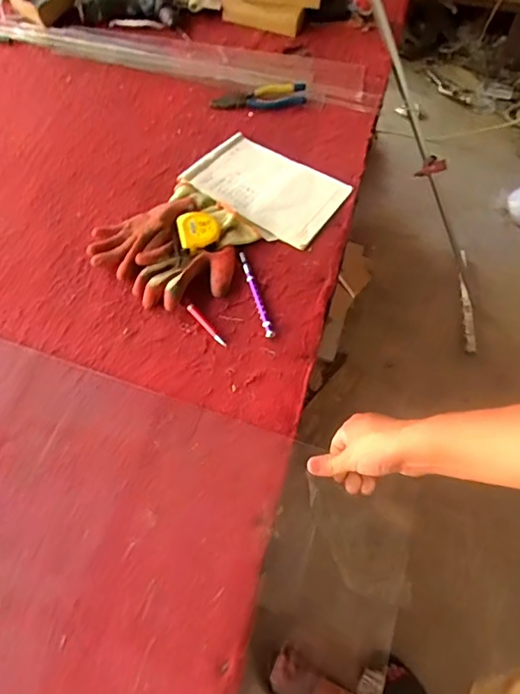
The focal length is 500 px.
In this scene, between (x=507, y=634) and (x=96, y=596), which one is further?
(x=507, y=634)

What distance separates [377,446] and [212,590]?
0.817 ft

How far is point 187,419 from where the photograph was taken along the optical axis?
66.6cm

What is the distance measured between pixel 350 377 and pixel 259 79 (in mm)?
942

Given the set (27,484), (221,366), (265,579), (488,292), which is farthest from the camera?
(488,292)

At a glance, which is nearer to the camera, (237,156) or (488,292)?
(237,156)

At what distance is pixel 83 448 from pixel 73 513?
82 millimetres

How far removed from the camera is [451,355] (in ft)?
6.011

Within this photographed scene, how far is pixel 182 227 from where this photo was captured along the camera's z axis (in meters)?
0.809

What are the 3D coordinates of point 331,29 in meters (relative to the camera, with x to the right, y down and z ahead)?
(0.181, -0.804, 1.258)

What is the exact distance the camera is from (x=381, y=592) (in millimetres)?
1318

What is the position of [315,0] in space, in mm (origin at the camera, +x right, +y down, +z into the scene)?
(135, -846, 1211)

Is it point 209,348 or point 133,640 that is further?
point 209,348

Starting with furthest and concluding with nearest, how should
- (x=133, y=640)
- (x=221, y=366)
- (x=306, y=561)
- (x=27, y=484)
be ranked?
(x=306, y=561), (x=221, y=366), (x=27, y=484), (x=133, y=640)

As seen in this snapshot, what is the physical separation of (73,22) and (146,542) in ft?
3.963

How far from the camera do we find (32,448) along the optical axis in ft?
2.108

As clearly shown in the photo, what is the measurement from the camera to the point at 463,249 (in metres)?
1.937

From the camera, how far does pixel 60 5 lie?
1.154 metres

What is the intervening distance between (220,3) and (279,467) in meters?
1.141

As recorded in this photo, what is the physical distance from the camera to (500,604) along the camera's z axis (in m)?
1.295

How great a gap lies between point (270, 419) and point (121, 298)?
11.93 inches

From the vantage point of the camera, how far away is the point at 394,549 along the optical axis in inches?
52.95

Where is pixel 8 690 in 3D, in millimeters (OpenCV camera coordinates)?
(-260, 353, 511)
